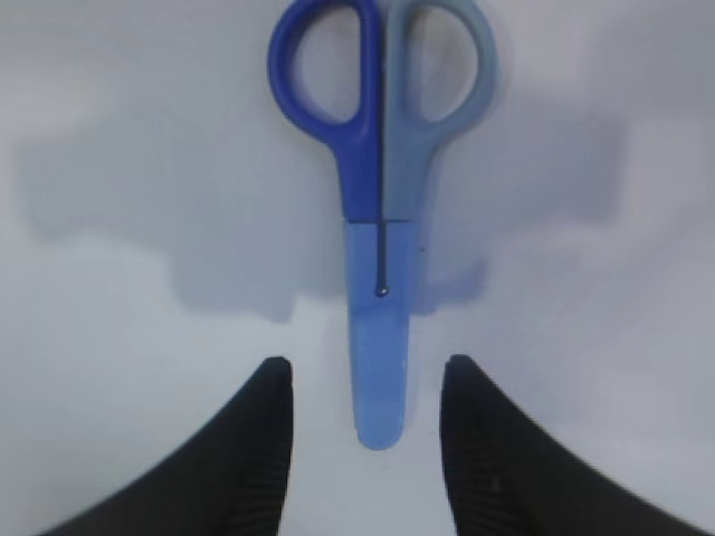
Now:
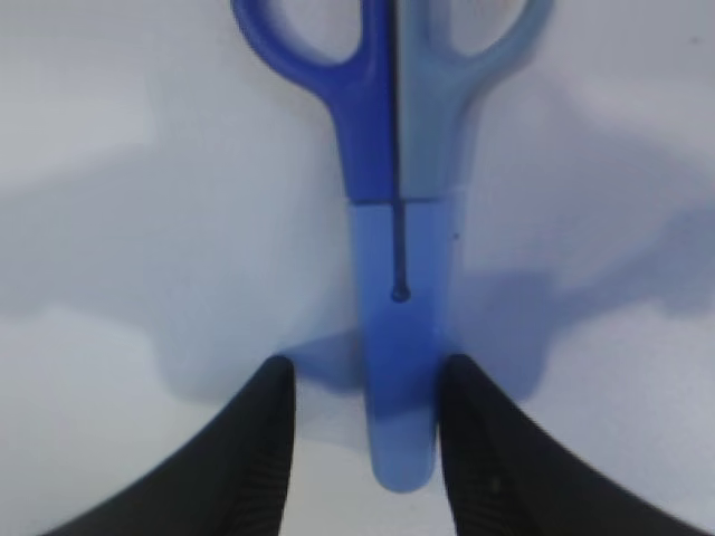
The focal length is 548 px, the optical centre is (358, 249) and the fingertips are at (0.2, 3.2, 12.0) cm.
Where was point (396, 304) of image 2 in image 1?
[377, 299]
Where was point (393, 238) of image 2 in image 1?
[377, 246]
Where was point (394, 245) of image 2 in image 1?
[378, 251]
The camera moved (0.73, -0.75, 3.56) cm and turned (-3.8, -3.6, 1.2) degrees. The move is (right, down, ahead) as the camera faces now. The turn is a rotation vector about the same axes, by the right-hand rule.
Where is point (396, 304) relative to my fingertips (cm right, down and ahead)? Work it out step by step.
Match in image 1: (377, 299)
Lens distortion: small
With the camera's turn undone = (377, 299) rotated by (3.8, 3.6, -1.2) degrees = (412, 262)
Parallax in y = 262 − 304 = -42 px
Pixels from centre = 262 − 249 = 13 px
Depth = (focal length × move down − pixels from centre × move ahead) / parallax = (548 × (-0.75) − 13 × 3.56) / (-42) = (-411 − 46.28) / (-42) = -457.28 / (-42) = 10.9 cm
Right of the camera = (x − centre x) × depth / focal length = (396 − 358) × 10.9 / 548 = 0.8 cm
Down from the camera = (y − centre y) × depth / focal length = (304 − 249) × 10.9 / 548 = 1.1 cm
Offset = (right, down, depth) − fingertips = (0.8, 1.1, 10.9) − (0.2, 3.2, 12.0) = (0.6, -2.1, -1.1) cm
Between the fingers? no
